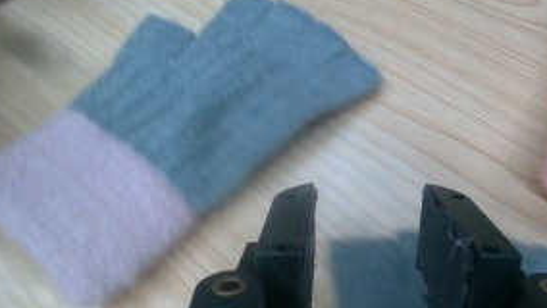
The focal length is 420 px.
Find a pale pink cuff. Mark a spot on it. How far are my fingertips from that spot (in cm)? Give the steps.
Where the fingertips would meet: pixel (359, 226), depth ~ 11.2 cm
Pale pink cuff: pixel (70, 191), depth ~ 15.5 cm
Forward = object depth - fingertip depth = 15.5 - 11.2 = 4.3 cm
Right of the fingertips ~ -10.4 cm
Down from the fingertips ~ -1.0 cm
Distance = sqrt(forward**2 + right**2 + down**2) = sqrt(4.3**2 + (-10.4)**2 + (-1.0)**2) = 11.3 cm
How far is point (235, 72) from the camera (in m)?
0.187
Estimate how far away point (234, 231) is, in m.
0.166
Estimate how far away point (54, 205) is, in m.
0.152
